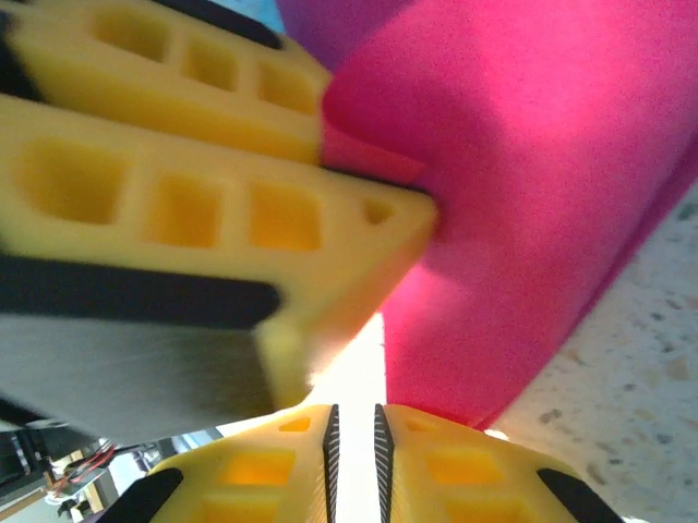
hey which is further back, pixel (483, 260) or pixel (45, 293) pixel (483, 260)
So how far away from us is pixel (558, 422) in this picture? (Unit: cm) 7.6
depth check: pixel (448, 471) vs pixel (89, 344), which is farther pixel (448, 471)
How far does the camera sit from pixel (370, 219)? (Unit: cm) 6.3
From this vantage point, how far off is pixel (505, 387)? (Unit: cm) 8.0
